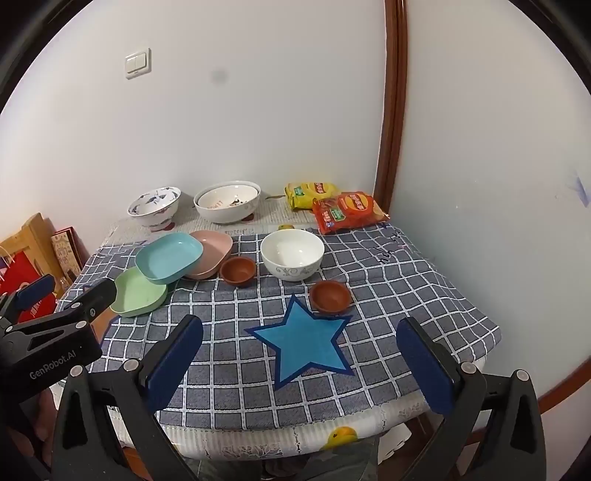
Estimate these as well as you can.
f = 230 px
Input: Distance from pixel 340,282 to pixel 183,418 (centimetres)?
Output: Somewhere around 34.5 centimetres.
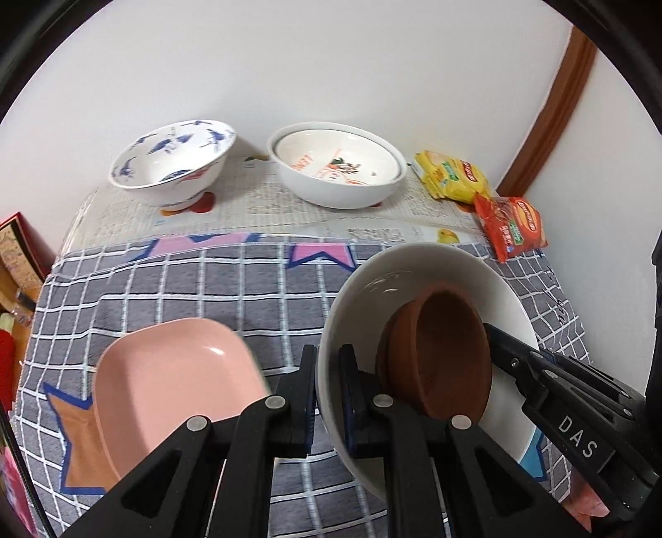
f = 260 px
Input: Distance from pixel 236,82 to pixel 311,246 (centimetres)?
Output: Somewhere around 29.1 centimetres.
